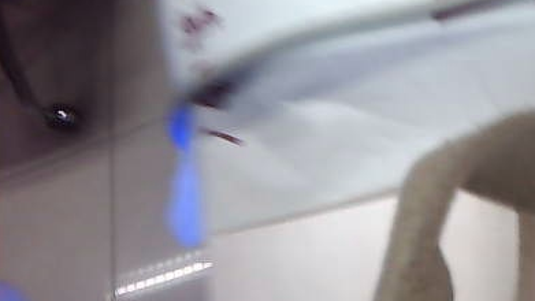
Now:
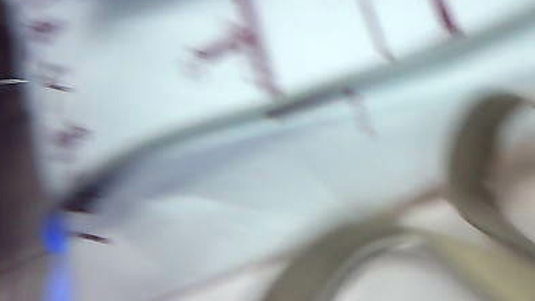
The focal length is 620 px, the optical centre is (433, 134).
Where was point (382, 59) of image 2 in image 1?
out of view
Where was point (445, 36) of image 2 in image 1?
out of view
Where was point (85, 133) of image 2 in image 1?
[215, 19]
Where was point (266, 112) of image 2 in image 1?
[429, 12]
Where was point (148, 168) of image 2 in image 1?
[287, 66]
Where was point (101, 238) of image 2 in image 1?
[233, 138]
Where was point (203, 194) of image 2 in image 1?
[348, 102]
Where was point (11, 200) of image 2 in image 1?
[109, 73]
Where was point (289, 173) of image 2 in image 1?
[451, 86]
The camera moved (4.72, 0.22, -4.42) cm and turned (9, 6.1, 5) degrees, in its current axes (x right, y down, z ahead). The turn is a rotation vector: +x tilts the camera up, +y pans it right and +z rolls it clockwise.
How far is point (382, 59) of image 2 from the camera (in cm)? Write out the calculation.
Same point in image 1: out of view, so can't triangulate
Estimated depth ≈ 28.0 cm
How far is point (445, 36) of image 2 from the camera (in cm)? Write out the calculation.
Same point in image 1: out of view, so can't triangulate
Estimated depth ≈ 27.4 cm
